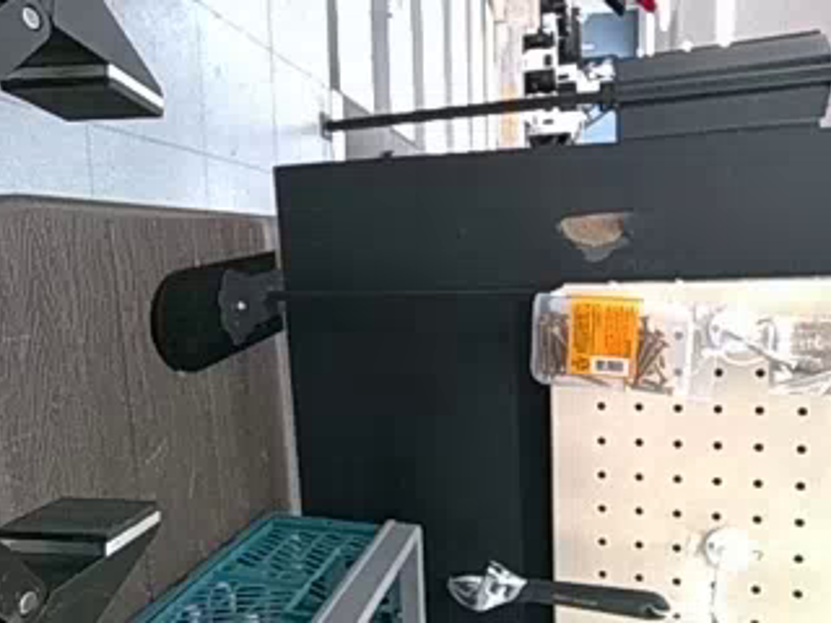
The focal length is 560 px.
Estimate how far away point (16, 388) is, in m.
0.30
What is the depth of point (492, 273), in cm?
51.1
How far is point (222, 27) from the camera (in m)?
1.29
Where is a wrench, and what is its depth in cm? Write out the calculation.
Position in the image: (564, 595)
Opposite edges: (447, 584), (660, 595)
Size in the image = sqrt((660 - 447)**2 + (595 - 584)**2) = 213 px
Real size ~ 14.7 cm
Depth = focal length * real size / size in the image = 560 * 14.7 / 213 = 38.6 cm
